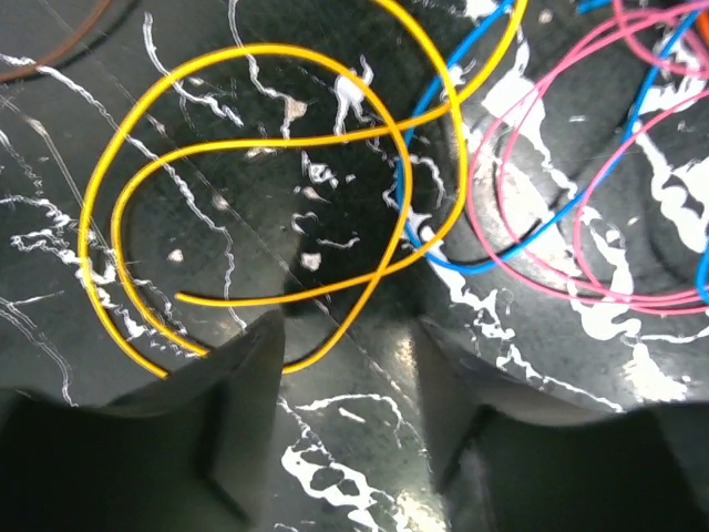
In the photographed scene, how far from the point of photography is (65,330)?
0.169m

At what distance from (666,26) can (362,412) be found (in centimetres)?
15.5

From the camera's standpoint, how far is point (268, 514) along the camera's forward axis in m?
0.193

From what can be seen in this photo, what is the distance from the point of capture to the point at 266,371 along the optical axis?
0.113 meters

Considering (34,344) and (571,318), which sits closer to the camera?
(571,318)

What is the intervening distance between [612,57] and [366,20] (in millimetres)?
69

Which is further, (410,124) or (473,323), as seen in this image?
(473,323)

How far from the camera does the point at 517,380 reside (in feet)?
0.295

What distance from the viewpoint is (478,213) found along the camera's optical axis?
13.7 centimetres

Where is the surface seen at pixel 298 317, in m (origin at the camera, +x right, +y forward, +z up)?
(-0.021, 0.156, -0.017)

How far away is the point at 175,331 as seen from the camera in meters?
0.164

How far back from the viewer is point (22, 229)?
6.14 inches

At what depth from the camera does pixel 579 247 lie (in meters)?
0.134

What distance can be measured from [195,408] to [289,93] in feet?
0.323

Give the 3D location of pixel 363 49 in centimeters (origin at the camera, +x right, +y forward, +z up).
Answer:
(0.2, 12.4, 6.4)

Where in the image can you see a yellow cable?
[266, 50]

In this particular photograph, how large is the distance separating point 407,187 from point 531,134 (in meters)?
0.040

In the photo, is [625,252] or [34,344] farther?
[34,344]
